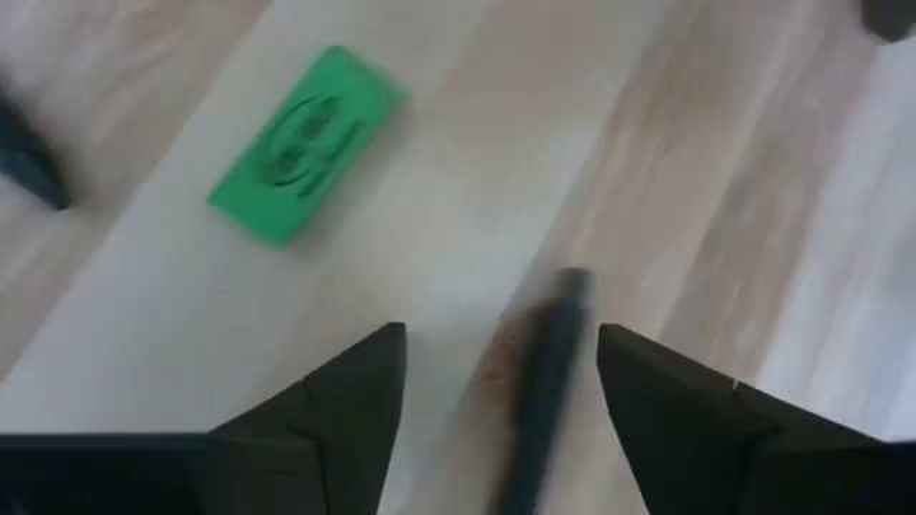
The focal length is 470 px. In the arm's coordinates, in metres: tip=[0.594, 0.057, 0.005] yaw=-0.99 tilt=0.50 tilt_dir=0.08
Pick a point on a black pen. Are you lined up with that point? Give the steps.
Black pen: pixel (544, 385)
Where the gripper would land: (490, 335)
Gap right in the picture ≈ 0.014 m
Gap up in the picture ≈ -0.013 m
Picture right, in the arm's axes = (cos(yaw), sin(yaw)) = (cos(-0.99), sin(-0.99)) = (0.549, -0.836)
Picture up, in the arm's axes = (-sin(yaw), cos(yaw)) = (0.836, 0.549)
Move = gap right · picture right + gap up · picture up = 0.014 · (0.549, -0.836) + (-0.013) · (0.836, 0.549) = (-0.003, -0.019) m
Target = tip + move = (0.594, 0.057) + (-0.003, -0.019) = (0.591, 0.038) m
Length of the move = √((-0.003)² + (-0.019)²) = 0.019 m
Lined up (within 0.02 m)? 0.019 < 0.02, so yes
